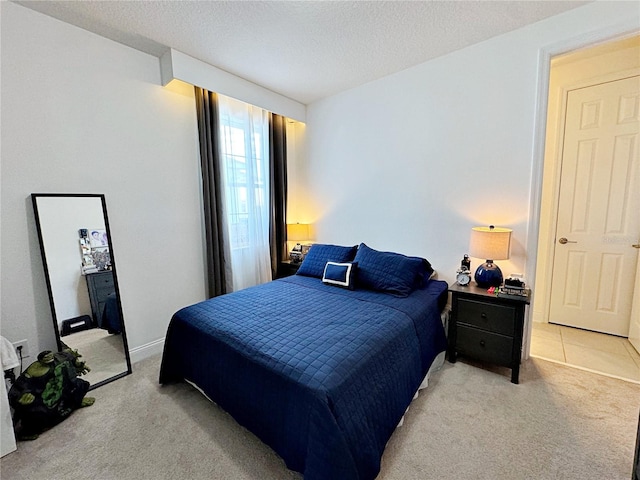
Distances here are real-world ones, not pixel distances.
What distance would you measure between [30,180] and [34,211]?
216mm

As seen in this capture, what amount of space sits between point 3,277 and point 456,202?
139 inches

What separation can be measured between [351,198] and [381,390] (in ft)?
7.55

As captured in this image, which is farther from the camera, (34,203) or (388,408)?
(34,203)

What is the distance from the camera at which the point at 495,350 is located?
220cm

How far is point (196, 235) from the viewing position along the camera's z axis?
9.66ft

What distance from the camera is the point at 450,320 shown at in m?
2.41

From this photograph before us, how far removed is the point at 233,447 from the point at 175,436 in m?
0.38

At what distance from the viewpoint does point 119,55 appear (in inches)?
92.2

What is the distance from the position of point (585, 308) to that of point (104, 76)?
492 cm

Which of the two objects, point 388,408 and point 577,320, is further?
point 577,320

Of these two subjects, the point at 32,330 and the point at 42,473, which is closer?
the point at 42,473

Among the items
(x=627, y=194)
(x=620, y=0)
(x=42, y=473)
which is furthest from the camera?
(x=627, y=194)

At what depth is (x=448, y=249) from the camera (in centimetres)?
277

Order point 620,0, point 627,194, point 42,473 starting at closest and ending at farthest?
point 42,473
point 620,0
point 627,194

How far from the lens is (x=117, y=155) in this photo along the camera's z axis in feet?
7.79

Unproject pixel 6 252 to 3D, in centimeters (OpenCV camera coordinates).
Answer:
(-211, 8, 194)

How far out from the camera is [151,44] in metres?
2.35

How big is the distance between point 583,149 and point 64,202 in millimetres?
4591

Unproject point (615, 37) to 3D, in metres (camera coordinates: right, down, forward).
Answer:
(1.99, -1.36, 1.94)

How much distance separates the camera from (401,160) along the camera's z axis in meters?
2.98

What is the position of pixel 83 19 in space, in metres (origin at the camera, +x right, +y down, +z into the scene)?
(-1.68, -1.57, 2.05)

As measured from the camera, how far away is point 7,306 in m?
1.94
